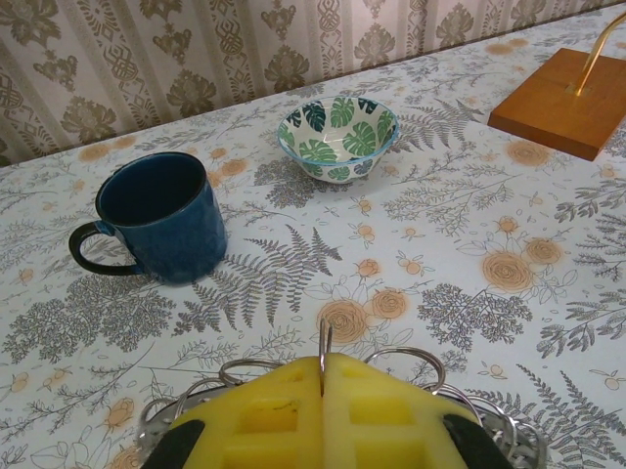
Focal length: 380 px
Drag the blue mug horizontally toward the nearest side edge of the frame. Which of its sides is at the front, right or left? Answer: left
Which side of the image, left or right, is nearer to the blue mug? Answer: left
